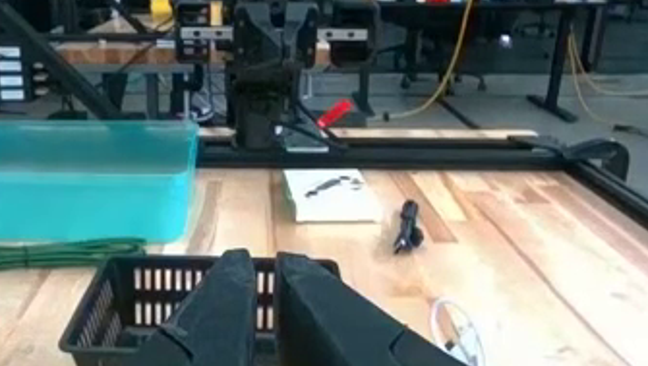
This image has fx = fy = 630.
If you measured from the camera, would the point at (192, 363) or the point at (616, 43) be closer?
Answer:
point at (192, 363)
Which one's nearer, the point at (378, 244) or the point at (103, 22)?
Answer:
point at (378, 244)
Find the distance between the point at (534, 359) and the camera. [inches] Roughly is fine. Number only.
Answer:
17
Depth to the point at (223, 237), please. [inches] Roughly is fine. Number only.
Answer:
23
